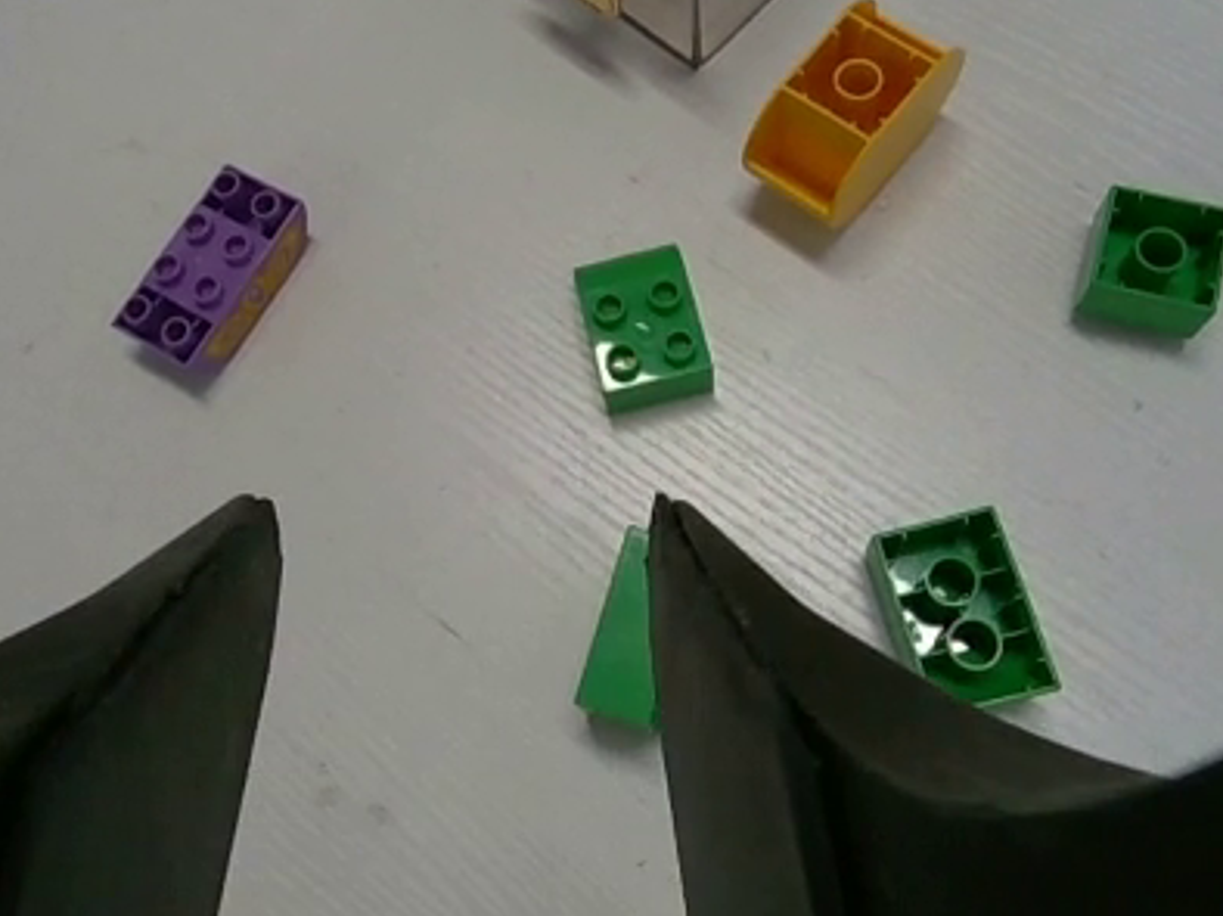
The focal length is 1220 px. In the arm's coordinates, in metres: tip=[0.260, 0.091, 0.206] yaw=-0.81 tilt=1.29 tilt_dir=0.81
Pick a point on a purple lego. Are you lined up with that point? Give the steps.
Purple lego: pixel (234, 253)
Going straight down, the gripper lands at: (587, 714)
Gap right in the picture ≈ -0.108 m
Gap up in the picture ≈ 0.140 m
Picture right, in the arm's axes = (cos(yaw), sin(yaw)) = (cos(-0.81), sin(-0.81)) = (0.689, -0.724)
Picture up, in the arm's axes = (-sin(yaw), cos(yaw)) = (0.724, 0.689)
Move = gap right × picture right + gap up × picture up = -0.108 × (0.689, -0.724) + 0.140 × (0.724, 0.689) = (0.027, 0.175) m
Goal = tip + move = (0.260, 0.091) + (0.027, 0.175) = (0.287, 0.266) m
Length of the move = √(0.027² + 0.175²) = 0.177 m
Lined up (within 0.02 m)? 0.177 ≥ 0.02, so no
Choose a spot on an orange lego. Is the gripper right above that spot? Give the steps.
Orange lego: pixel (845, 119)
Going straight down, the gripper lands at: (587, 714)
Gap right in the picture ≈ 0.075 m
Gap up in the picture ≈ 0.160 m
Picture right, in the arm's axes = (cos(yaw), sin(yaw)) = (cos(-0.81), sin(-0.81)) = (0.689, -0.724)
Picture up, in the arm's axes = (-sin(yaw), cos(yaw)) = (0.724, 0.689)
Move = gap right × picture right + gap up × picture up = 0.075 × (0.689, -0.724) + 0.160 × (0.724, 0.689) = (0.168, 0.056) m
Goal = tip + move = (0.260, 0.091) + (0.168, 0.056) = (0.428, 0.147) m
Length of the move = √(0.168² + 0.056²) = 0.177 m
Lined up (within 0.02 m)? 0.177 ≥ 0.02, so no
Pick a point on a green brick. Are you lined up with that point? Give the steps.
Green brick: pixel (951, 591)
Going straight down, the gripper lands at: (587, 714)
Gap right in the picture ≈ 0.093 m
Gap up in the picture ≈ 0.033 m
Picture right, in the arm's axes = (cos(yaw), sin(yaw)) = (cos(-0.81), sin(-0.81)) = (0.689, -0.724)
Picture up, in the arm's axes = (-sin(yaw), cos(yaw)) = (0.724, 0.689)
Move = gap right × picture right + gap up × picture up = 0.093 × (0.689, -0.724) + 0.033 × (0.724, 0.689) = (0.088, -0.045) m
Goal = tip + move = (0.260, 0.091) + (0.088, -0.045) = (0.348, 0.046) m
Length of the move = √(0.088² + (-0.045)²) = 0.099 m
Lined up (within 0.02 m)? 0.099 ≥ 0.02, so no
